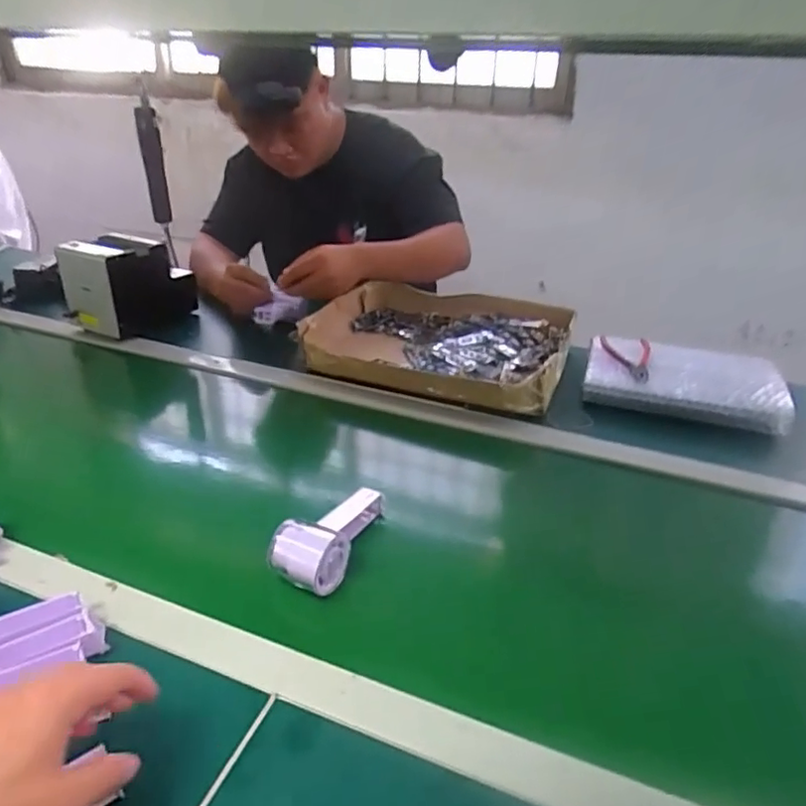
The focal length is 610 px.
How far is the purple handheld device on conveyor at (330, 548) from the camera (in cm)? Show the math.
Edges: (368, 488), (307, 591)
True size ≈ 12.0 cm
Apparent size = sqrt((368 - 307)^2 + (591 - 488)^2) = 120 px
Distance from the camera = focal length * true size / apparent size = 610 * 12.0 / 120 = 61.0 cm
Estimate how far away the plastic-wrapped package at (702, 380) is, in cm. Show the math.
Edges: (587, 364), (794, 402)
True size ≈ 31.1 cm
Apparent size = sqrt((794 - 587)^2 + (402 - 364)^2) = 210 px
Distance from the camera = focal length * true size / apparent size = 610 * 31.1 / 210 = 90.3 cm
